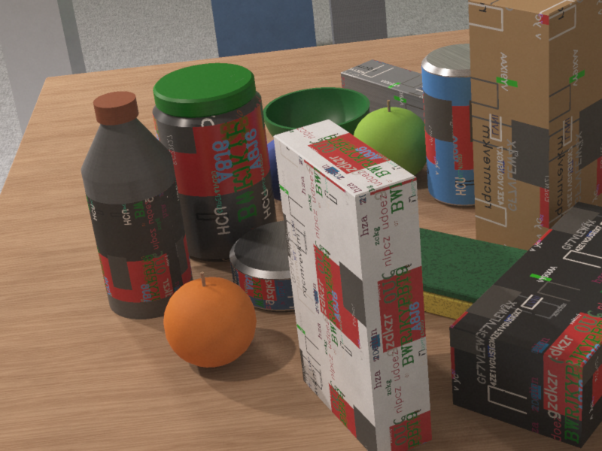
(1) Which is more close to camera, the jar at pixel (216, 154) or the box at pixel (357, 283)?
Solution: The box
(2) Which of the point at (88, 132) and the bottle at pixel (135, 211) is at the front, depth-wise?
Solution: The bottle at pixel (135, 211)
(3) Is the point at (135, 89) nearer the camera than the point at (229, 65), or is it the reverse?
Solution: The point at (229, 65)
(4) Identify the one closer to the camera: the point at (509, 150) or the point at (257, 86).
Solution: The point at (509, 150)
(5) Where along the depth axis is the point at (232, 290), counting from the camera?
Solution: About 77.4 centimeters
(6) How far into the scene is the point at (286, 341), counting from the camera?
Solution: About 81.0 centimeters
